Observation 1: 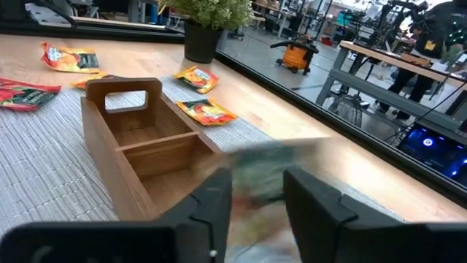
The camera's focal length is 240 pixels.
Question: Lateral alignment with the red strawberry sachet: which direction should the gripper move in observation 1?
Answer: left

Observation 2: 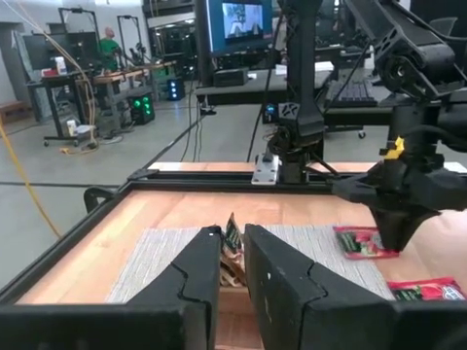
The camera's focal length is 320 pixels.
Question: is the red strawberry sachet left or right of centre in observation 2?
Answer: right

